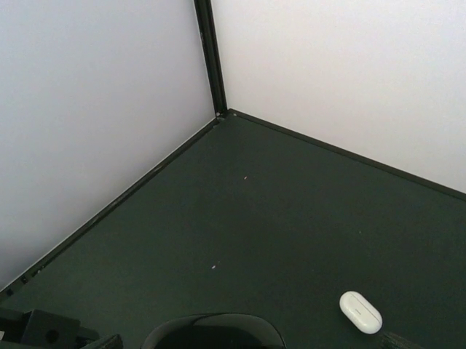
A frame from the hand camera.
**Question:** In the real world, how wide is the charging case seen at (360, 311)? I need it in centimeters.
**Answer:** Around 4.0 cm

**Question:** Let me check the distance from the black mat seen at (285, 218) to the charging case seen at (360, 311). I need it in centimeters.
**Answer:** Around 21.7 cm

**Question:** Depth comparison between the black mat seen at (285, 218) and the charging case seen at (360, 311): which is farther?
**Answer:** The black mat

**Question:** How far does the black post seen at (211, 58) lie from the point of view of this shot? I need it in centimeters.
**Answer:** Around 82.8 cm

